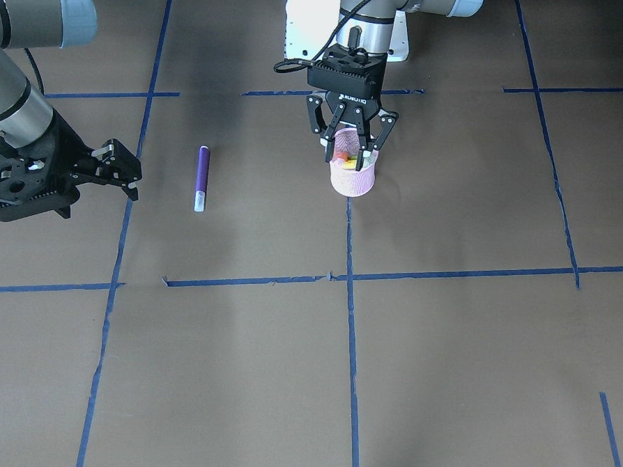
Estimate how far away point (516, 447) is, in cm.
73.5
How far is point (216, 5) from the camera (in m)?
1.076
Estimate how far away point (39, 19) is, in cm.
53.9
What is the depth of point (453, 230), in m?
0.880
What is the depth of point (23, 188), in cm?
48.4
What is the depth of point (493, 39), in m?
1.075
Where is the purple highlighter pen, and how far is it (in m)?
(202, 184), 0.882 m
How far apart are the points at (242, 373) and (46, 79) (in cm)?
72.7
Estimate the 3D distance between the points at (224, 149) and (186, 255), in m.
0.221
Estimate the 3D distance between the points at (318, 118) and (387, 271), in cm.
28.9
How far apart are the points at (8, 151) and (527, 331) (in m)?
0.748
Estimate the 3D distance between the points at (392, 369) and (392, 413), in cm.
6.6
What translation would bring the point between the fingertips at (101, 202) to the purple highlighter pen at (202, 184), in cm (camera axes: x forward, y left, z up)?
21.5, -6.0, 4.1
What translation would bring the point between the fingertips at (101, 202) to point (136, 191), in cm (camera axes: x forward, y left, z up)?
-0.8, -5.2, 1.5
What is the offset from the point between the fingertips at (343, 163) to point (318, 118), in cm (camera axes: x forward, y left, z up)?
-3.7, 3.5, 6.4
